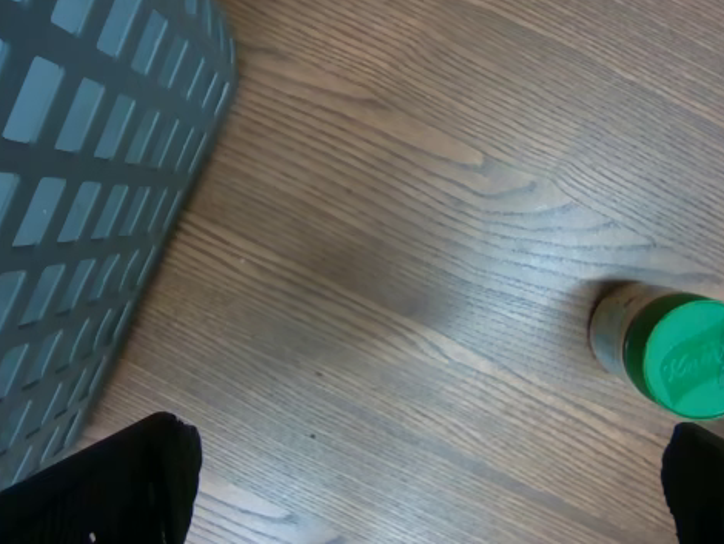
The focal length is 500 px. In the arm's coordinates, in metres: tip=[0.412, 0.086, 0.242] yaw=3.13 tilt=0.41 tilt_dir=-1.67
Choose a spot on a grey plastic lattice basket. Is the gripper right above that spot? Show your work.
Grey plastic lattice basket: pixel (82, 74)
Where the gripper would land: (410, 298)
Error right in the image ≈ -0.111 m
Error up in the image ≈ 0.093 m
Image right, in the arm's axes = (cos(yaw), sin(yaw)) = (cos(3.13), sin(3.13)) = (-1.000, 0.012)
Image up, in the arm's axes = (-sin(yaw), cos(yaw)) = (-0.012, -1.000)
Move = error right * image right + error up * image up = -0.111 * (-1.000, 0.012) + 0.093 * (-0.012, -1.000) = (0.110, -0.094) m
New position = tip + move = (0.412, 0.086) + (0.110, -0.094) = (0.522, -0.008) m
Distance to move = sqrt(0.110^2 + (-0.094)^2) = 0.145 m
Lined up (within 0.02 m)? 0.145 >= 0.02, so no
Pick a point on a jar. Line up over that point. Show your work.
Jar: pixel (675, 341)
Where the gripper would land: (410, 298)
Error right in the image ≈ 0.138 m
Error up in the image ≈ -0.012 m
Image right, in the arm's axes = (cos(yaw), sin(yaw)) = (cos(3.13), sin(3.13)) = (-1.000, 0.012)
Image up, in the arm's axes = (-sin(yaw), cos(yaw)) = (-0.012, -1.000)
Move = error right * image right + error up * image up = 0.138 * (-1.000, 0.012) + (-0.012) * (-0.012, -1.000) = (-0.138, 0.014) m
New position = tip + move = (0.412, 0.086) + (-0.138, 0.014) = (0.274, 0.100) m
Distance to move = sqrt((-0.138)^2 + 0.014^2) = 0.139 m
Lined up before the move (within 0.02 m)? 0.139 >= 0.02, so no
